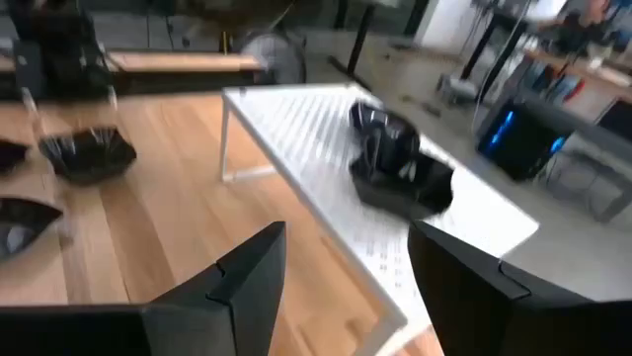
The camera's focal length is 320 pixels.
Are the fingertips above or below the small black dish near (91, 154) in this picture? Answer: Below.
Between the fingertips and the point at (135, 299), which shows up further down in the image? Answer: The point at (135, 299).
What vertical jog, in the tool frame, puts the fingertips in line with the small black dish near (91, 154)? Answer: Down by 6 cm.
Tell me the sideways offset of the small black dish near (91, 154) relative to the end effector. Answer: Left by 31 cm.
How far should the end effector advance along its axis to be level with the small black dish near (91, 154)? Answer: Roughly 30 cm.
